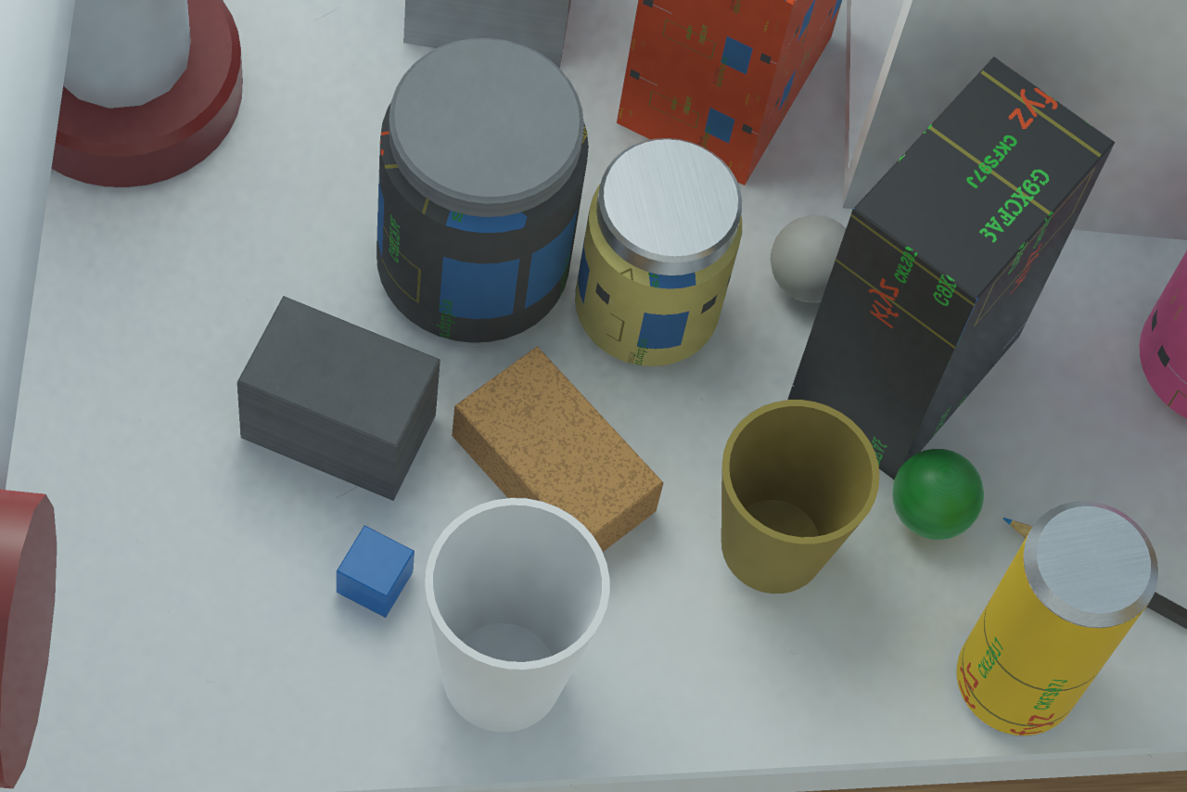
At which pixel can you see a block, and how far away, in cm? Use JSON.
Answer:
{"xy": [338, 397], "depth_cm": 112.9}

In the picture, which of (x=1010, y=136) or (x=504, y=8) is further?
(x=504, y=8)

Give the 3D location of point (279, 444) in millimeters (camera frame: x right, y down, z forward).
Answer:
(-136, 21, 1167)

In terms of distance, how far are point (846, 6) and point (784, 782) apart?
15.44 inches

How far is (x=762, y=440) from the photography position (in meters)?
1.14

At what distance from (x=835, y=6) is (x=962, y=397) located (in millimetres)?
197

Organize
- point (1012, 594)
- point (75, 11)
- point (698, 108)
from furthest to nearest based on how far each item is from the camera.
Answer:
1. point (698, 108)
2. point (75, 11)
3. point (1012, 594)

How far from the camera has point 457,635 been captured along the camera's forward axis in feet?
3.71

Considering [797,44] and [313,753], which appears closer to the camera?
[313,753]

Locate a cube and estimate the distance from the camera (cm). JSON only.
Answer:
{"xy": [375, 571], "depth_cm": 112.9}

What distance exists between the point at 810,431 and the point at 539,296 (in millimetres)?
139

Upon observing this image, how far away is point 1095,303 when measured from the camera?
4.090ft

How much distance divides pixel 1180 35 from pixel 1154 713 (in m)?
0.29

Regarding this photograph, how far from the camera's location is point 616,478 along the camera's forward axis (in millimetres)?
1150

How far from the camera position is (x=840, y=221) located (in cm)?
125.4

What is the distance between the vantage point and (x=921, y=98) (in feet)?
3.85

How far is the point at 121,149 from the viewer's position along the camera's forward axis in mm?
1199

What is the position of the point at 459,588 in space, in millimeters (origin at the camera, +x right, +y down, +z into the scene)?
(-55, 79, 1100)

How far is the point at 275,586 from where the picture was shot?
45.22 inches
